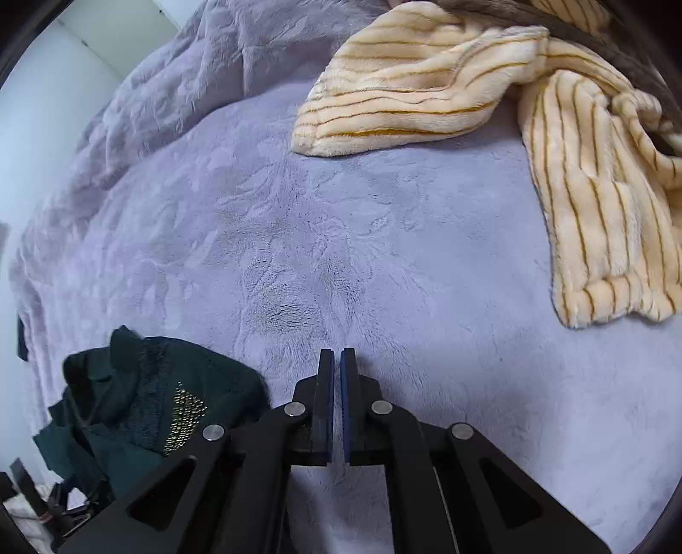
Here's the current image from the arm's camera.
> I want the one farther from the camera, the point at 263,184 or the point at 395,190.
The point at 263,184.
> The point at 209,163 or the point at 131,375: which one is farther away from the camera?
The point at 209,163.
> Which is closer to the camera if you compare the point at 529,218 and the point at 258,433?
The point at 258,433.
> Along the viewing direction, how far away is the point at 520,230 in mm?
126 mm.
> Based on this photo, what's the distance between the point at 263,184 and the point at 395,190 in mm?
99 mm.
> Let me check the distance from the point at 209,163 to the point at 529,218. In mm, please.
269 mm.
